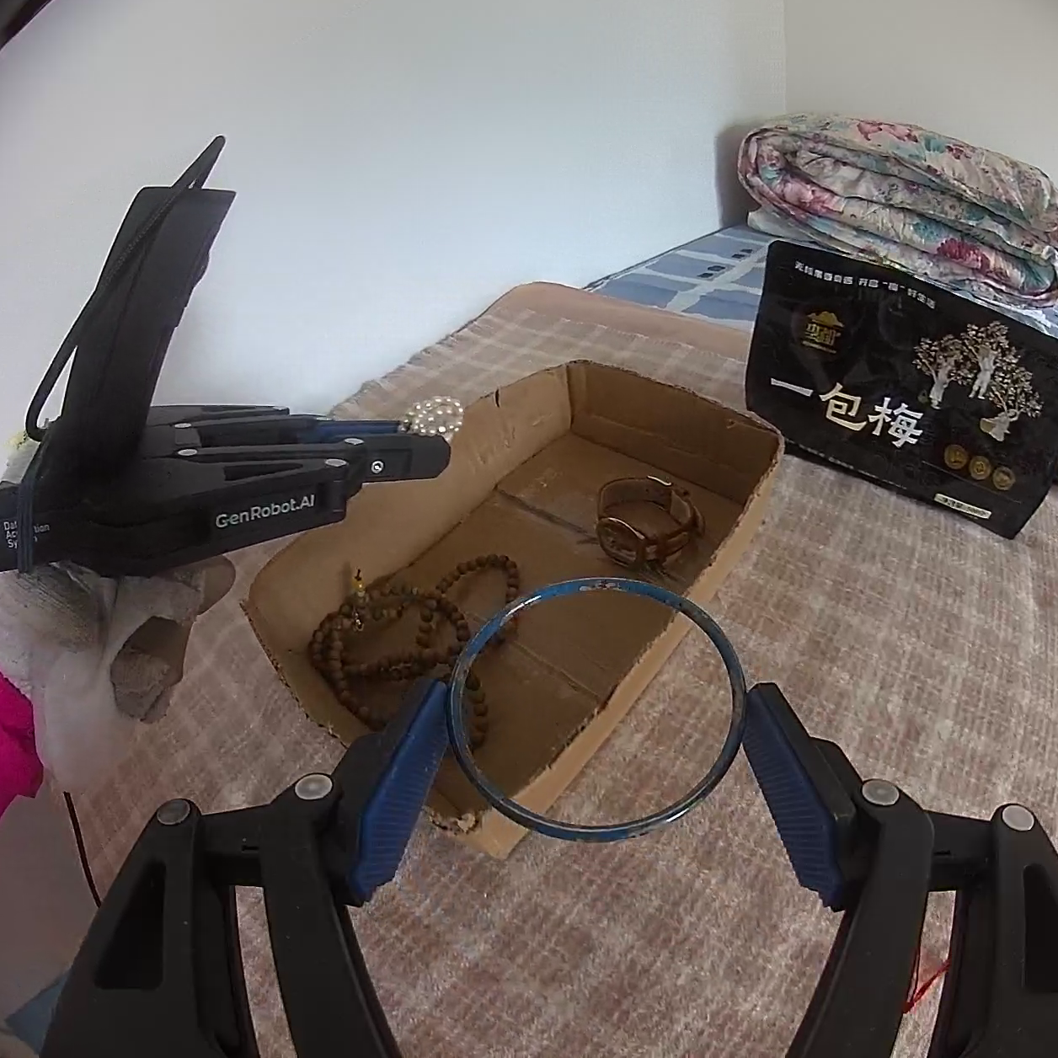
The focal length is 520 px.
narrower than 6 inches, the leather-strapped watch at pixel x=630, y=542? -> Yes
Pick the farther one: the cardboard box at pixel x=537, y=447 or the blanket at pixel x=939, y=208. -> The blanket
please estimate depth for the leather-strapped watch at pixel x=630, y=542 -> 27 centimetres
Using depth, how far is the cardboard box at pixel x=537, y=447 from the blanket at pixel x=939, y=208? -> 97 centimetres
